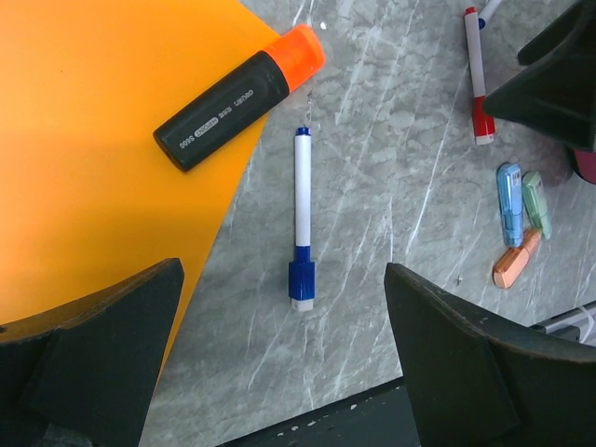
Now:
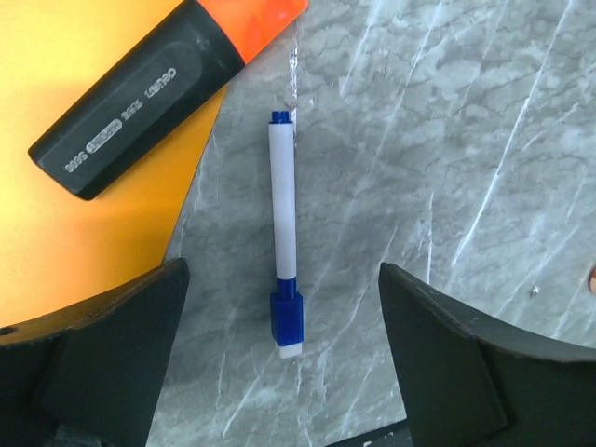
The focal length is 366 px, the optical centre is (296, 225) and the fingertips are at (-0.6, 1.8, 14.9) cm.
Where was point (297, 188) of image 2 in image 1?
[311, 181]
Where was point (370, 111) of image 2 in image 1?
[353, 136]
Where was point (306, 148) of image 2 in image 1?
[315, 156]
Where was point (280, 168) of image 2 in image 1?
[302, 164]
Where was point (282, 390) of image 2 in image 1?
[293, 348]
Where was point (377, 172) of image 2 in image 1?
[357, 178]
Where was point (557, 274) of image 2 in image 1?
[472, 268]
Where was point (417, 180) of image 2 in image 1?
[382, 187]
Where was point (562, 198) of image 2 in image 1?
[469, 211]
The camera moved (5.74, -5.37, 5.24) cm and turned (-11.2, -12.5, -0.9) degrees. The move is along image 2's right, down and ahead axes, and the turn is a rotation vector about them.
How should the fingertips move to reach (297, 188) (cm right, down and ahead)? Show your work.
In image 1: (311, 181)
Lens distortion: small
With the camera's turn undone = (311, 181) rotated by (11.2, 12.5, 0.9) degrees = (397, 103)
Disparity in x = 397 - 297 = 100 px
Pixels from centre = 397 - 296 = 101 px
Depth = (focal length × move right - pixels from centre × move ahead) / disparity = (366 × 5.74 - 101 × 5.24) / 100 = (2100.84 - 529.24) / 100 = 1571.6 / 100 = 15.7 cm
Right of the camera = (x - centre x) × depth / focal length = (297 - 296) × 15.7 / 366 = 0.0 cm
Down from the camera = (y - centre y) × depth / focal length = (188 - 225) × 15.7 / 366 = -1.6 cm
Offset = (right, down, depth) - fingertips = (0.0, -1.6, 15.7) - (-0.6, 1.8, 14.9) = (0.6, -3.4, 0.8) cm
Between the fingers? no
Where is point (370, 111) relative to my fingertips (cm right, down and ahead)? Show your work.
In image 1: (353, 136)
Lens distortion: small
With the camera's turn undone = (353, 136) rotated by (11.2, 12.5, 0.9) degrees = (449, 48)
Disparity in x = 449 - 370 = 79 px
Pixels from centre = 449 - 296 = 153 px
Depth = (focal length × move right - pixels from centre × move ahead) / disparity = (366 × 5.74 - 153 × 5.24) / 79 = (2100.84 - 801.72) / 79 = 1299.12 / 79 = 16.4 cm
Right of the camera = (x - centre x) × depth / focal length = (370 - 296) × 16.4 / 366 = 3.3 cm
Down from the camera = (y - centre y) × depth / focal length = (111 - 225) × 16.4 / 366 = -5.1 cm
Offset = (right, down, depth) - fingertips = (3.3, -5.1, 16.4) - (-0.6, 1.8, 14.9) = (3.9, -6.9, 1.5) cm
Between the fingers? no
